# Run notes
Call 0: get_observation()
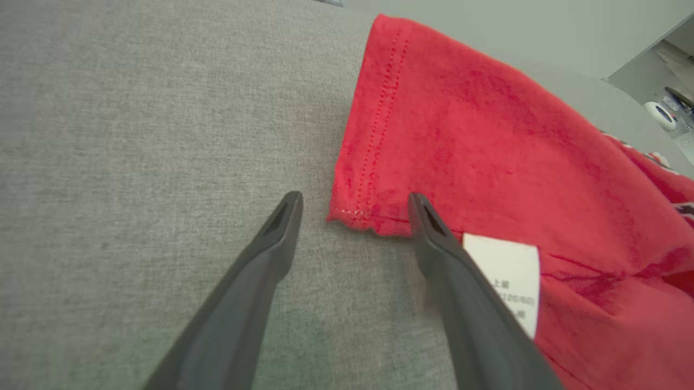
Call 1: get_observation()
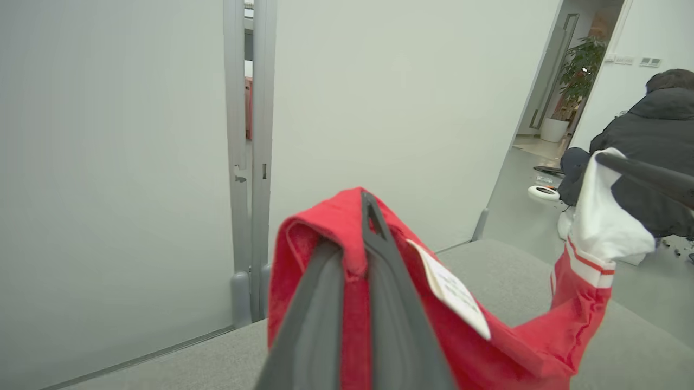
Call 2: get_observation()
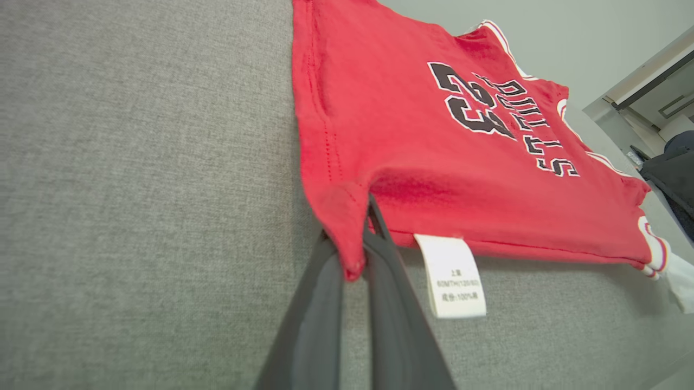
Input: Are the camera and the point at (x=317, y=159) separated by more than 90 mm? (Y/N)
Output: Y
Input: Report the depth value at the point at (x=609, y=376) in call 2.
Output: About 170 mm from the camera.
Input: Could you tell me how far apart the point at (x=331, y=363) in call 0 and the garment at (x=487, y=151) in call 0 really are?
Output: It's about 106 mm.
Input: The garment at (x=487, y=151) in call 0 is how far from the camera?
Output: The depth is 114 mm.
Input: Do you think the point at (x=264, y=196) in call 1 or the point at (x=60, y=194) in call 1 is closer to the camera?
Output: The point at (x=60, y=194) in call 1, it seems.
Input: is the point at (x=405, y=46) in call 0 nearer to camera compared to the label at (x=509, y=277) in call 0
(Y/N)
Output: N
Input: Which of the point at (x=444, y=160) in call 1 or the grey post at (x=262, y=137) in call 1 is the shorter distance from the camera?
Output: Should be the grey post at (x=262, y=137) in call 1.
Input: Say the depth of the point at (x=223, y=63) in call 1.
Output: About 437 mm.
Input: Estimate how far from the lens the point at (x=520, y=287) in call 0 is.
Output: Maybe 87 mm.
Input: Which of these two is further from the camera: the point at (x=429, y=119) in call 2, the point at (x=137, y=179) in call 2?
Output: The point at (x=429, y=119) in call 2 is further away.
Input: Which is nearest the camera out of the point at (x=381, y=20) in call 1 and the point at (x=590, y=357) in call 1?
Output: I'd say the point at (x=590, y=357) in call 1.
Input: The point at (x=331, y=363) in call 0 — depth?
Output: The depth is 95 mm.
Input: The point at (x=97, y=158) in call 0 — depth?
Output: Roughly 102 mm from the viewpoint.
